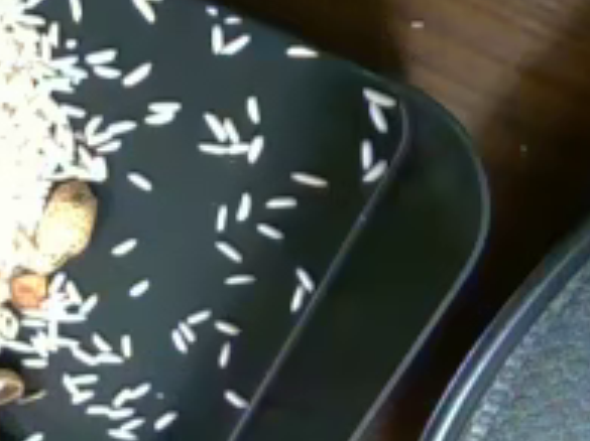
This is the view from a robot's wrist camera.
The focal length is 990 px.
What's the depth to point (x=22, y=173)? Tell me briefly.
21.5 cm.
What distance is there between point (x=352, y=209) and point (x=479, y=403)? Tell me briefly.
~5.4 cm
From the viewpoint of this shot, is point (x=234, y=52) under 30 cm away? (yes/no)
Yes
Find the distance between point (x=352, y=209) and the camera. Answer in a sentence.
That's 22.1 cm.
